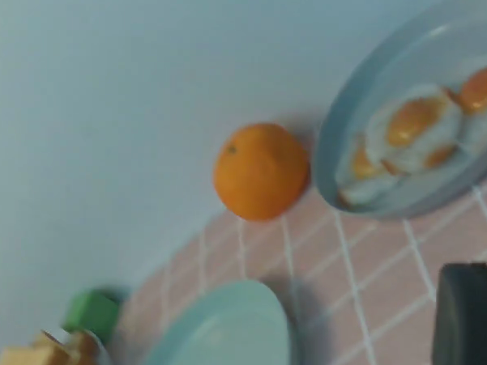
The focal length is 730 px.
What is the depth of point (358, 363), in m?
0.413
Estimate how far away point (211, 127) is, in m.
0.614
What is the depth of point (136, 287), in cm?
70.0
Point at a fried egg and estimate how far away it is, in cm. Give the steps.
Location: (413, 128)
Endpoints: (371, 160), (458, 106)
Size in the image = sqrt((458 - 371)**2 + (160 - 106)**2) = 102 px
True size ~ 6.6 cm
Depth = focal length * true size / size in the image = 730 * 6.6 / 102 = 47.2 cm
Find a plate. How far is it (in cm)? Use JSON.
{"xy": [484, 20], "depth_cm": 50.2}
